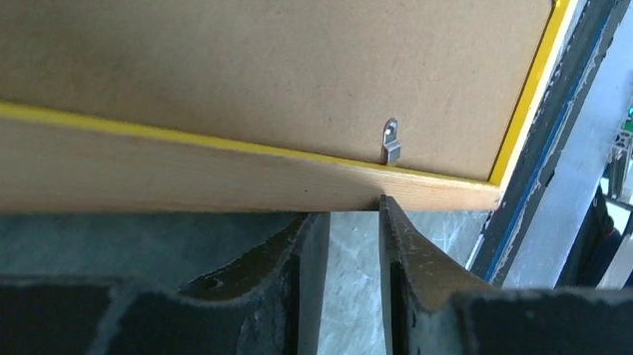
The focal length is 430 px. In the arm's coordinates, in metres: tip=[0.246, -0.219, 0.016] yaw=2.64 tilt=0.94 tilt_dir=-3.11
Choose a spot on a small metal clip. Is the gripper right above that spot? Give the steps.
Small metal clip: pixel (390, 131)
Where the gripper would land: (348, 200)
Offset right in the image ≈ 0.029 m
Offset up in the image ≈ 0.015 m
Image right, in the arm's axes = (cos(yaw), sin(yaw)) = (cos(2.64), sin(2.64)) = (-0.877, 0.481)
Image up, in the arm's axes = (-sin(yaw), cos(yaw)) = (-0.481, -0.877)
Move = offset right × image right + offset up × image up = 0.029 × (-0.877, 0.481) + 0.015 × (-0.481, -0.877) = (-0.033, 0.001) m
Target = tip + move = (0.246, -0.219) + (-0.033, 0.001) = (0.213, -0.218) m
Distance to move = √((-0.033)² + 0.001²) = 0.033 m
Lined up (within 0.02 m)? 0.033 ≥ 0.02, so no
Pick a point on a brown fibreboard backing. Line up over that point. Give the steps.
Brown fibreboard backing: pixel (279, 26)
Where the gripper would land: (348, 200)
Offset right in the image ≈ -0.018 m
Offset up in the image ≈ 0.061 m
Image right, in the arm's axes = (cos(yaw), sin(yaw)) = (cos(2.64), sin(2.64)) = (-0.877, 0.481)
Image up, in the arm's axes = (-sin(yaw), cos(yaw)) = (-0.481, -0.877)
Move = offset right × image right + offset up × image up = -0.018 × (-0.877, 0.481) + 0.061 × (-0.481, -0.877) = (-0.014, -0.062) m
Target = tip + move = (0.246, -0.219) + (-0.014, -0.062) = (0.232, -0.281) m
Distance to move = √((-0.014)² + (-0.062)²) = 0.064 m
Lined up before moving (within 0.02 m)? 0.064 ≥ 0.02, so no
